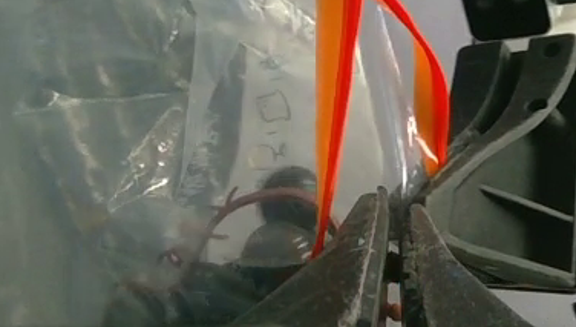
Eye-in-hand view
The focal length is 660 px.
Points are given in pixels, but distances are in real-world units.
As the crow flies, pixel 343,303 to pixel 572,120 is 188 mm.
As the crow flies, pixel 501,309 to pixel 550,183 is 171 mm.
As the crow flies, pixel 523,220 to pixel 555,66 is 64 mm.
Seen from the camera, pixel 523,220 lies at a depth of 226 mm.
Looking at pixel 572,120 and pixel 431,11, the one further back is pixel 431,11.
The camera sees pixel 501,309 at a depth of 84 mm.
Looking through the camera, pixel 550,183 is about 239 mm away.
